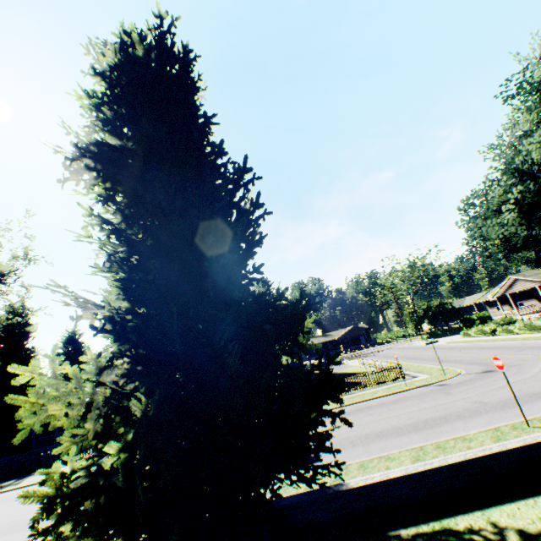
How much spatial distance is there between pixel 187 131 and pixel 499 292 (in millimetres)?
50065

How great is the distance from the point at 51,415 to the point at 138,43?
8.64 metres

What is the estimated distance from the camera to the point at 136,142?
22.9 feet

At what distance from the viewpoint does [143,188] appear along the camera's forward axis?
20.4ft

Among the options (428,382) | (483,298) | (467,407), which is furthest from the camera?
(483,298)

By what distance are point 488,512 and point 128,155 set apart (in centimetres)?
1190

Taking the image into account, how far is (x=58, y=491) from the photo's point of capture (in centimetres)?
402

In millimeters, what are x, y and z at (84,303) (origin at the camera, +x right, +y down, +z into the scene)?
(-4245, 760, 6160)

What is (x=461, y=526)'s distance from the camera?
576 cm

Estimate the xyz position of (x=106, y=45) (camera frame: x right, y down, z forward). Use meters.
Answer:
(-5.44, -7.49, 8.99)

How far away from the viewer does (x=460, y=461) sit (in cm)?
677

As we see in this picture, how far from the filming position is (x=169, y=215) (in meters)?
6.18

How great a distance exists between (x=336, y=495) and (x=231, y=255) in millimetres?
6677

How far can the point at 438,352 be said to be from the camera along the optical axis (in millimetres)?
31984

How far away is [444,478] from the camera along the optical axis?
22.1 ft

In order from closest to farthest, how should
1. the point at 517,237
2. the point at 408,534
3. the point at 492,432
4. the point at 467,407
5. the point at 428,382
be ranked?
the point at 408,534
the point at 492,432
the point at 467,407
the point at 428,382
the point at 517,237

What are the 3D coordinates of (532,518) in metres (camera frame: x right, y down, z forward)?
(5.32, 5.04, 5.50)

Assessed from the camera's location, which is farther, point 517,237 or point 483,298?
point 483,298

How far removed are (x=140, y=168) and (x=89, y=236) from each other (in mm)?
2201

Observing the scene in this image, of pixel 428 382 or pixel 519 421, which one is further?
pixel 428 382

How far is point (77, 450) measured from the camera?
5.50m

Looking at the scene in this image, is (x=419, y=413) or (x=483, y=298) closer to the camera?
(x=419, y=413)

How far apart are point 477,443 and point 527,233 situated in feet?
72.0
